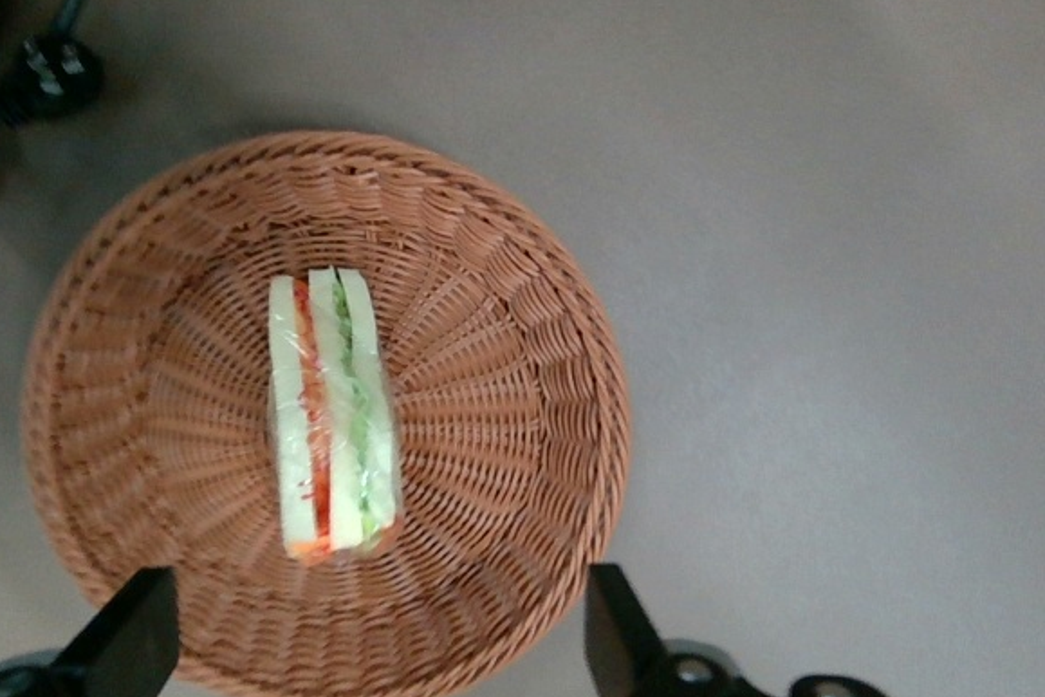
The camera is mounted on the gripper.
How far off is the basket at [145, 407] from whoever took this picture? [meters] About 0.375 meters.
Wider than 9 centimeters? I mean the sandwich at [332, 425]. No.
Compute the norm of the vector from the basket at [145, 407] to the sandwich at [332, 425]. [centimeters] About 13.5 centimeters.
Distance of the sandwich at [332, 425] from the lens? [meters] About 0.305 meters.
